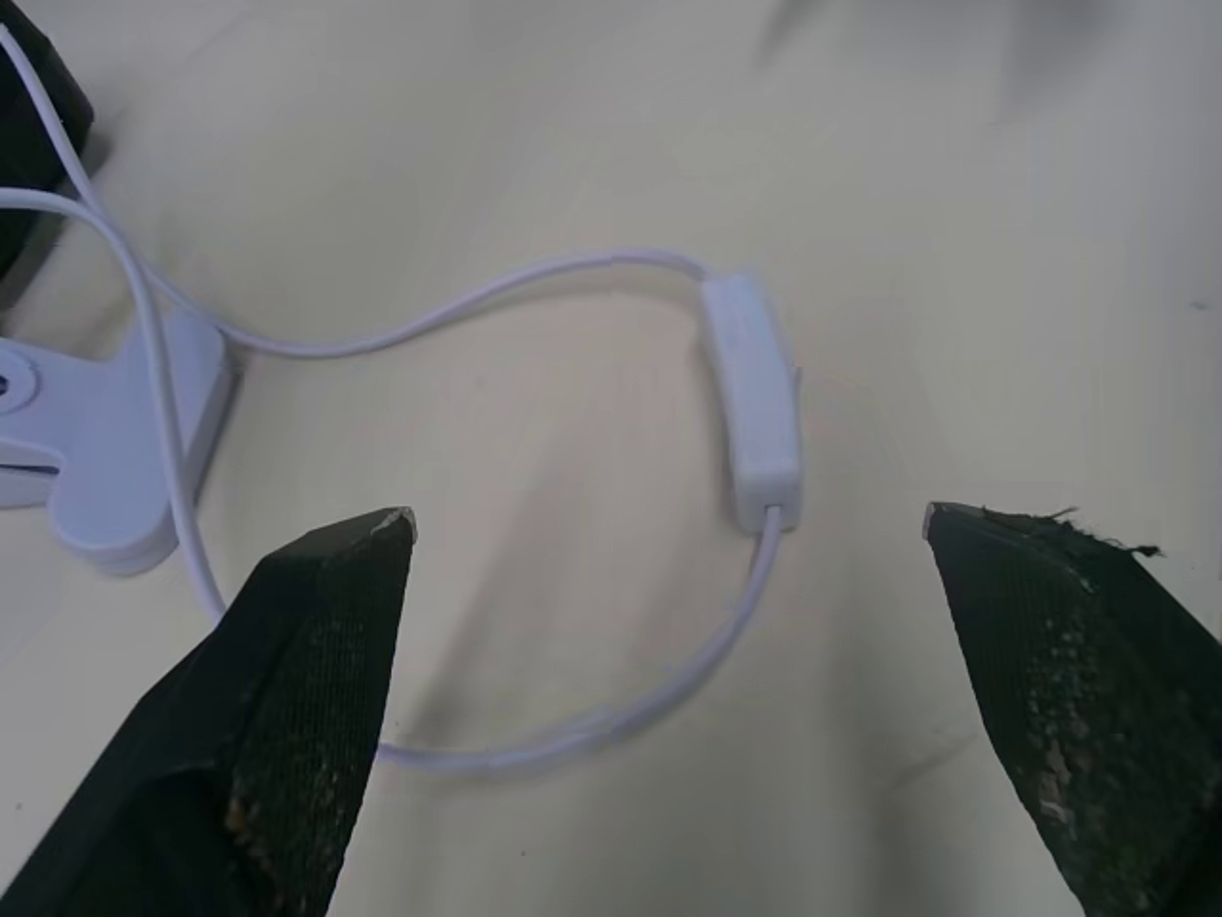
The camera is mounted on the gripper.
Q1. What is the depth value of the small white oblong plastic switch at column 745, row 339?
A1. 0.17 meters

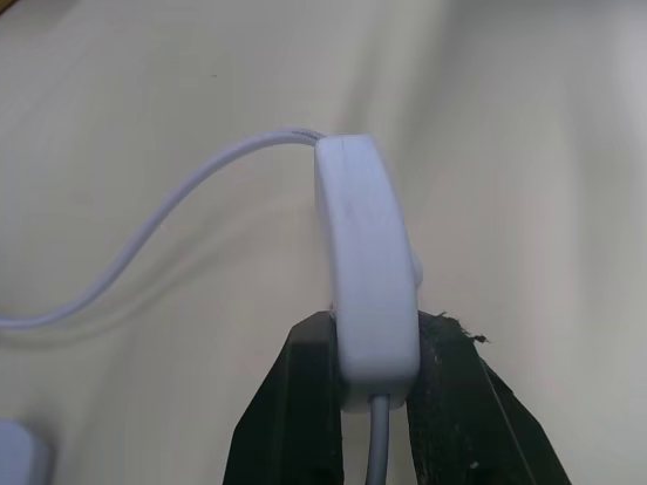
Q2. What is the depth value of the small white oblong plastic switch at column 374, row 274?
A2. 0.08 meters

